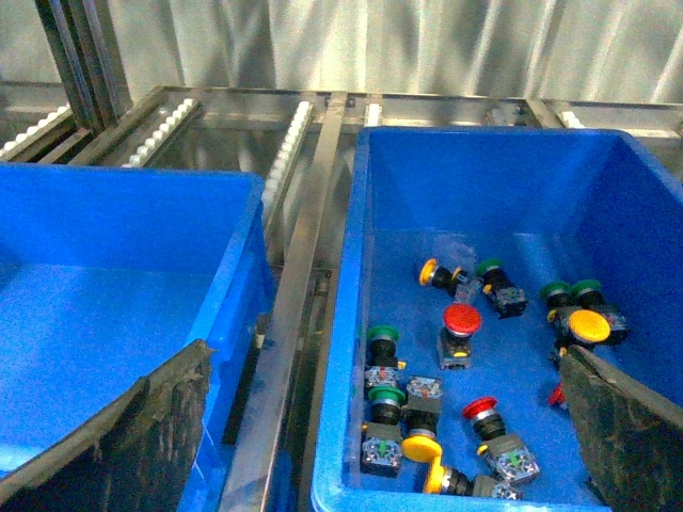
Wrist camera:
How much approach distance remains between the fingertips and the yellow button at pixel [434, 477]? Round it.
About 15 cm, forward only.
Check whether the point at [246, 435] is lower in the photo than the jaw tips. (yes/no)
Yes.
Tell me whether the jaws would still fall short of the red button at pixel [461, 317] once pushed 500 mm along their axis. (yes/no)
No
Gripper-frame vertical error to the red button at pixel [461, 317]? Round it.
Move 22 cm down.
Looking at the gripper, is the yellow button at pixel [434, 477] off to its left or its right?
Right, that's it.
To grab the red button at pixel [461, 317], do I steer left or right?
That's right.
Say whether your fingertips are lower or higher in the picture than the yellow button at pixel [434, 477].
The fingertips are higher in the picture.
